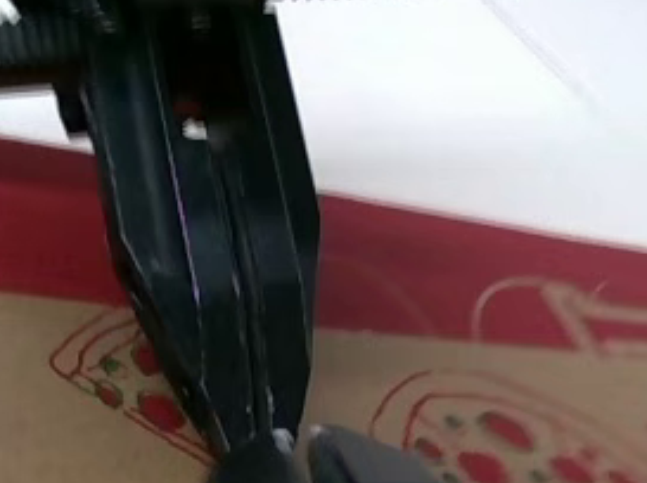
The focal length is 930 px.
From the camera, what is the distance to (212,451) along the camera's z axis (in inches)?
5.38

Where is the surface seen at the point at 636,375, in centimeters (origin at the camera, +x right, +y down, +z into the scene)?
(6.9, 3.0, 21.2)

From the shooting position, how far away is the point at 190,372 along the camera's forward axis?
0.439ft

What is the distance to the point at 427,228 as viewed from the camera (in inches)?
8.98

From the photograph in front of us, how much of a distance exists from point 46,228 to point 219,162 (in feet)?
0.142

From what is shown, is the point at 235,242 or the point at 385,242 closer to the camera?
the point at 235,242

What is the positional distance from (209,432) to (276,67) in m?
0.059

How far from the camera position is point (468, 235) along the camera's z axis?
0.763 ft

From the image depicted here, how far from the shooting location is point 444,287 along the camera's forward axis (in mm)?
210

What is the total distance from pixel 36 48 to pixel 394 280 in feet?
0.291

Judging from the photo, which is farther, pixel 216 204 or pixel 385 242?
pixel 385 242

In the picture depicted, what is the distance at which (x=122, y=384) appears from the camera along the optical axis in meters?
0.147

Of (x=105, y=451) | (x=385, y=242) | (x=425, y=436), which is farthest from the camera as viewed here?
(x=385, y=242)

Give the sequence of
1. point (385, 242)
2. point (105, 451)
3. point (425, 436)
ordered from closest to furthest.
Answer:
point (105, 451), point (425, 436), point (385, 242)

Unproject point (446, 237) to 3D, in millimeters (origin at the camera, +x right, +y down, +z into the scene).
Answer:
(29, 0, 227)

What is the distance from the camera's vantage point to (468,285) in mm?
215

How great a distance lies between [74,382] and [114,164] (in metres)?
0.035

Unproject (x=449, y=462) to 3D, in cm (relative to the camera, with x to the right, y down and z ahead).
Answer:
(2.2, 3.9, 16.4)

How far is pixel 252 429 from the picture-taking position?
0.134 metres

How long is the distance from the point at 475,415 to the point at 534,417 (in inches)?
0.56

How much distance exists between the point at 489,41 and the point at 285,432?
350 mm

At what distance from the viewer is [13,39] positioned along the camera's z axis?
0.514 ft
